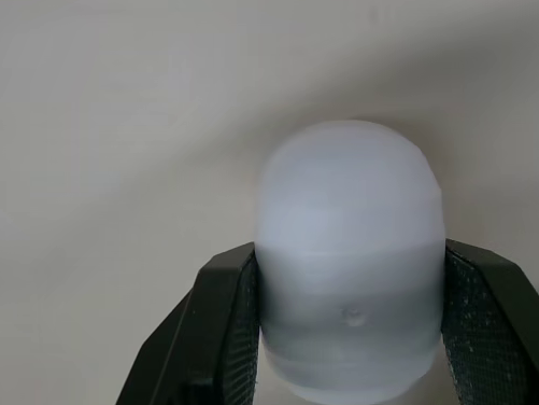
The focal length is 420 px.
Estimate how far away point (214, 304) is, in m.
0.069
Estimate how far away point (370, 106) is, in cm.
10.6
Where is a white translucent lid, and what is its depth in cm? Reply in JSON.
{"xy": [351, 247], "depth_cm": 7.8}
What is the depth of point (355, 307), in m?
0.080
